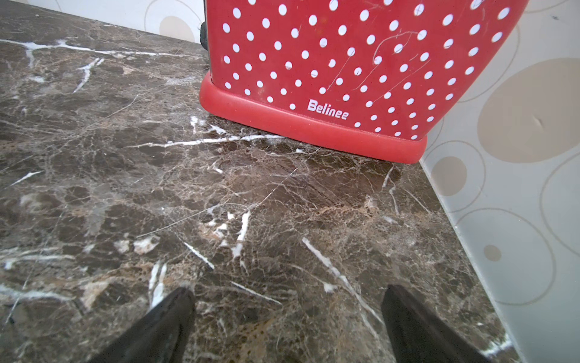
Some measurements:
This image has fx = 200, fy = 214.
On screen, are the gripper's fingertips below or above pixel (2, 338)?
above
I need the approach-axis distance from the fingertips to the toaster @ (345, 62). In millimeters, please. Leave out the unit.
137
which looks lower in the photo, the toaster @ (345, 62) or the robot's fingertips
the robot's fingertips
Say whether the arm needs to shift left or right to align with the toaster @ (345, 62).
right
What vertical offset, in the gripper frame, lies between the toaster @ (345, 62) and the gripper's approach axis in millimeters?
up: 94
